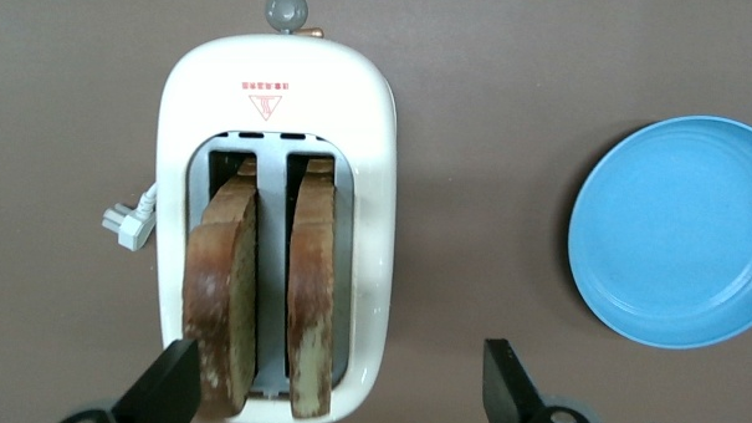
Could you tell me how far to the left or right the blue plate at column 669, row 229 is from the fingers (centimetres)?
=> 26.6 cm right
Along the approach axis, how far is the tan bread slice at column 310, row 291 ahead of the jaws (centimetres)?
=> around 3.4 cm
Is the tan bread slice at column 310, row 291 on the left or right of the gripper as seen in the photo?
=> left
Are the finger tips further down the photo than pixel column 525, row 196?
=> yes
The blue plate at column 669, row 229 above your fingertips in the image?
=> yes
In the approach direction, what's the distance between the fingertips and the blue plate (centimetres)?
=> around 25.0 cm
